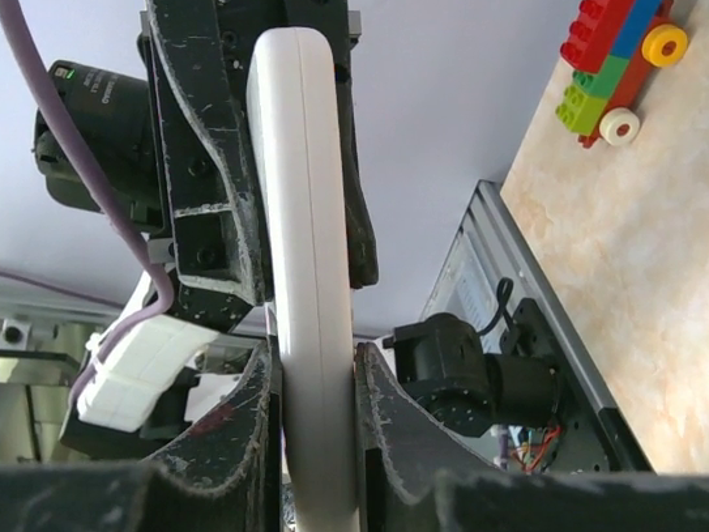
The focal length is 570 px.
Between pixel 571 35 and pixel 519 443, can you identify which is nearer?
pixel 571 35

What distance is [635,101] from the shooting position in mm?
458

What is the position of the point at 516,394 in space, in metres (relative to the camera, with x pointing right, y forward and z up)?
(0.135, 0.474, -0.107)

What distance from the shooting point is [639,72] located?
43.3 cm

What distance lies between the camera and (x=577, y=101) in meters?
0.452

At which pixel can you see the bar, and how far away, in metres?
(302, 191), 0.116 metres

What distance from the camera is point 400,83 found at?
64.4 centimetres

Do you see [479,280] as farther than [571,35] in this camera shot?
Yes

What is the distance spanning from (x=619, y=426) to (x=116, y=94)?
0.409 m

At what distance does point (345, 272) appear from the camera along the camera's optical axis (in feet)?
0.388

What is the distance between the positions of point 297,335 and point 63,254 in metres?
0.733

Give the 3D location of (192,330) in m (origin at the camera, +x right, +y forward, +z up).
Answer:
(-0.104, 0.359, -0.041)

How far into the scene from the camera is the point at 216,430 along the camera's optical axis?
0.283ft

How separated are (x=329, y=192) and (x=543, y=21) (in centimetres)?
59.2

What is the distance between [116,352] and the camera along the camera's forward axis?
394 millimetres

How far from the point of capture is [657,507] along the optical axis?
0.033 meters

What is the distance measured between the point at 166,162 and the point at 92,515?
170 millimetres

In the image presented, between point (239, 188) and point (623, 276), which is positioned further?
point (623, 276)
